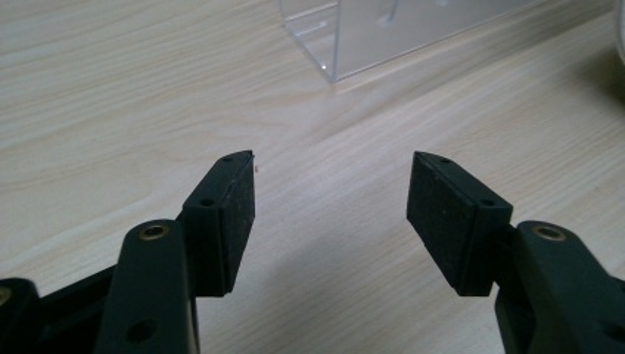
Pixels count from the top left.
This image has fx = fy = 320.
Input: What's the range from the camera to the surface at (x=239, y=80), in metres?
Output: 0.186 m
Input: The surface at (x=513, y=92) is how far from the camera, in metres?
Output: 0.183 m
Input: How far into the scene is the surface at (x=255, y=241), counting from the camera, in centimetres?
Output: 13.7 cm
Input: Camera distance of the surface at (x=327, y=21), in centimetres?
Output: 21.5 cm
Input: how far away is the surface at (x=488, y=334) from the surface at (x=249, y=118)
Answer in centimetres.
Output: 14.4 cm
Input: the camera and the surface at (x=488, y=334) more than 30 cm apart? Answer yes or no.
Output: no
